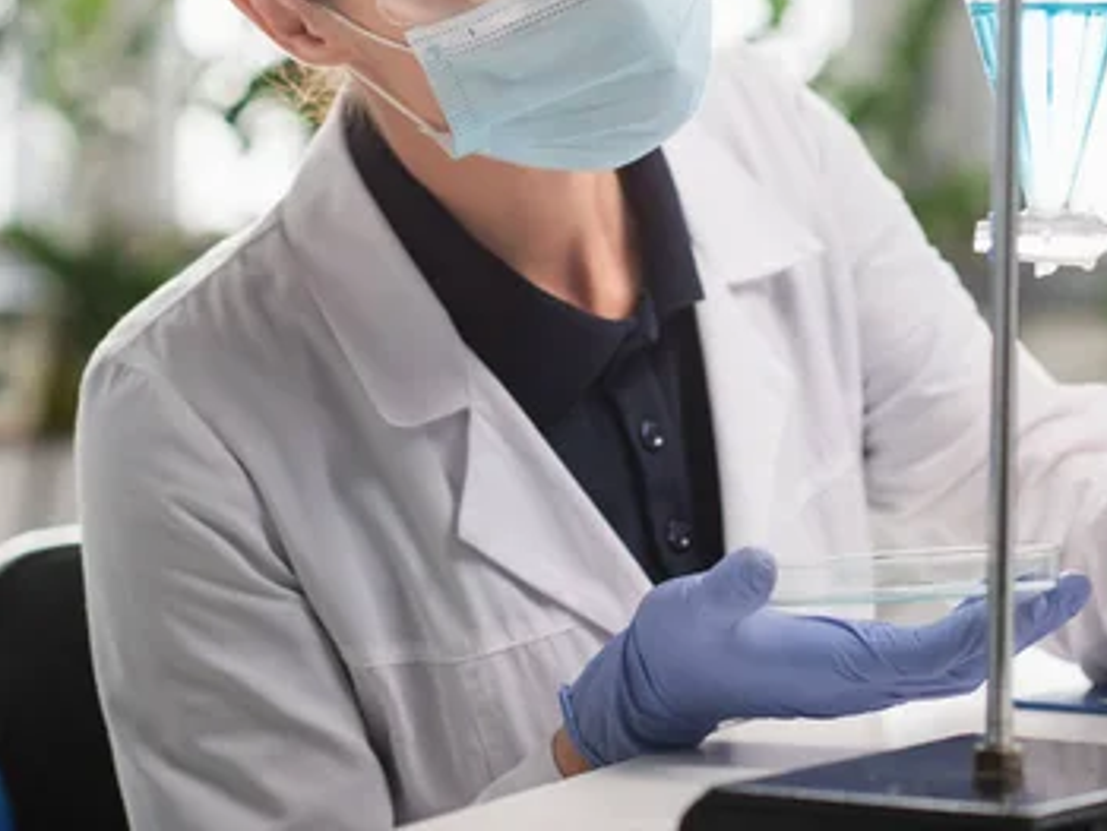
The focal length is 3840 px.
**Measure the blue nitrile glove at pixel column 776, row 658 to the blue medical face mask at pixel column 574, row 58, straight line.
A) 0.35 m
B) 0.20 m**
A

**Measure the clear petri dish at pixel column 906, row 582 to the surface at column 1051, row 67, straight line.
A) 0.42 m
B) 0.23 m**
B

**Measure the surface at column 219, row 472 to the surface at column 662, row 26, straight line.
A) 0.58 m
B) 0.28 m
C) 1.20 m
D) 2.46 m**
B

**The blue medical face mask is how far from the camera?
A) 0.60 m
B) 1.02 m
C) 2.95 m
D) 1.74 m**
D

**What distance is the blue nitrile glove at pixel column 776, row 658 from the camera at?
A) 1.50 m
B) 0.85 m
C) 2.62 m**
A

